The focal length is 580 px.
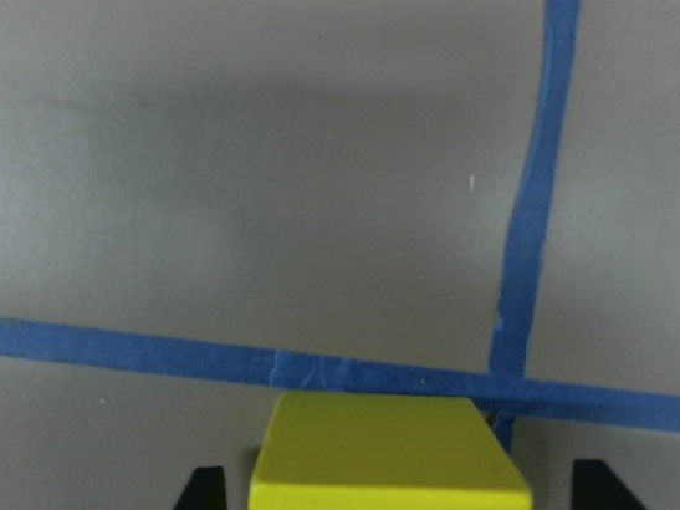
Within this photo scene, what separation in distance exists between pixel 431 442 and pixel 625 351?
67mm

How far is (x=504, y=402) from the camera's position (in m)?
0.15

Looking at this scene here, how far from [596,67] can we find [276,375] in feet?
0.38

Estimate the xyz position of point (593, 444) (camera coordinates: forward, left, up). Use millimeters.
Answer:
(156, -70, -52)

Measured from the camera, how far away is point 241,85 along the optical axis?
152 mm

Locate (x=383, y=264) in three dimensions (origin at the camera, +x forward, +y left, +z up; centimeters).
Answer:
(15.6, -1.2, -0.3)

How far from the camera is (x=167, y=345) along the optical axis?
0.505 ft

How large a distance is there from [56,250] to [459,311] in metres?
0.11

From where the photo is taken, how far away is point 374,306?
156mm

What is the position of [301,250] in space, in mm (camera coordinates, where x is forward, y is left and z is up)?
(156, 10, 1)

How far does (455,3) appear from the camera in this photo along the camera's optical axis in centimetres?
14.9

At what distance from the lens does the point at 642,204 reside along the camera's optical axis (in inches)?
6.04

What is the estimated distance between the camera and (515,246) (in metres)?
0.15

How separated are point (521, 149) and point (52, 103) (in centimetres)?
12.2

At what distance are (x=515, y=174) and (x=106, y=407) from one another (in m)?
0.13

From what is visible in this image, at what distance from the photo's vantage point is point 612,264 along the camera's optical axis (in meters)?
0.15

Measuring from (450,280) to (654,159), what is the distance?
63mm

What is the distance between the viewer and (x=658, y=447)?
0.16 metres
